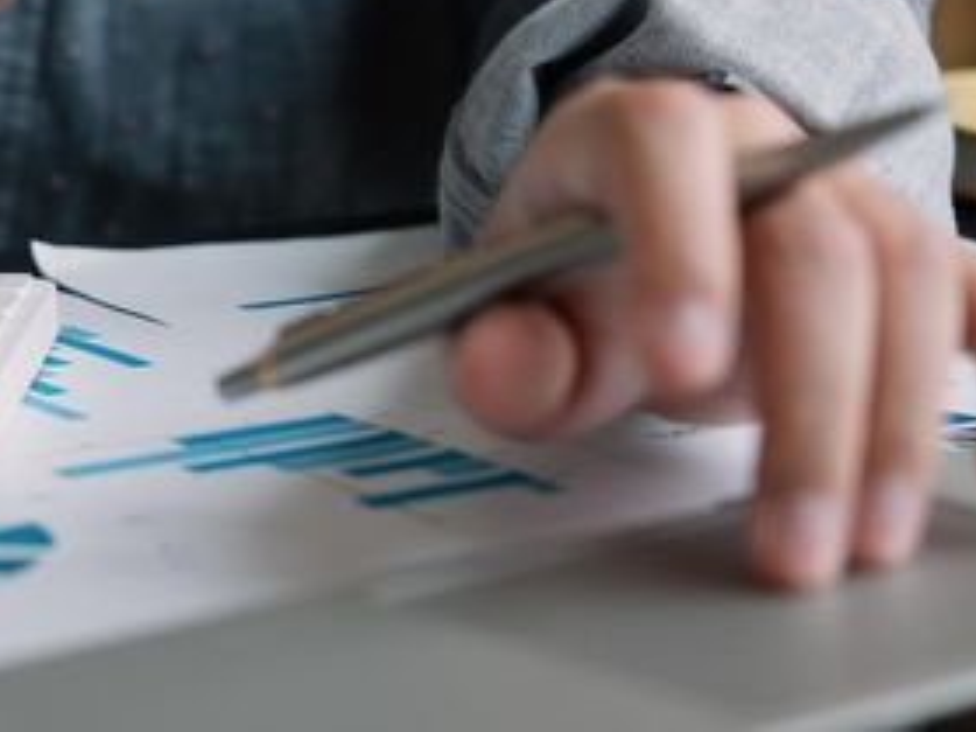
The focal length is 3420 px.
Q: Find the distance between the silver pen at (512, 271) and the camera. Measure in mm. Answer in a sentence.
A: The camera is separated from the silver pen at (512, 271) by 611 millimetres.
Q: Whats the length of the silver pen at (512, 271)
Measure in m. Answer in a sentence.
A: Lengthwise, the silver pen at (512, 271) comes in at around 0.140 metres.
